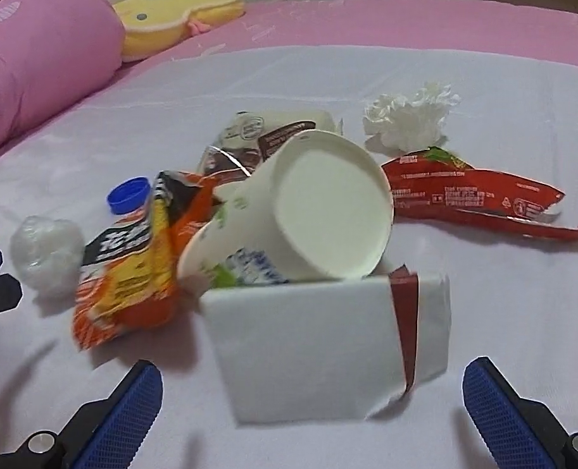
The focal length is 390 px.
Which lies at the greater depth: the yellow plush pillow @ (173,16) or the surface at (18,85)? Answer in a sentence. It would be the yellow plush pillow @ (173,16).
how far the white paper box @ (325,344) from the paper cup @ (306,219)
Tell me briefly. Just about 1.7 in.
The white paper box @ (325,344) or the white tissue @ (411,116), farther from camera? Tell me briefly. the white tissue
Judge whether the red wrapper @ (477,192) lies more than 4 in away from the camera. Answer yes or no. Yes.
Estimate depth: the paper cup @ (306,219). Tell me briefly. Roughly 5.2 in from the viewpoint.
Which is closest to the camera between the surface at (244,157) and the surface at (448,464)? Answer in a sentence. That would be the surface at (448,464).
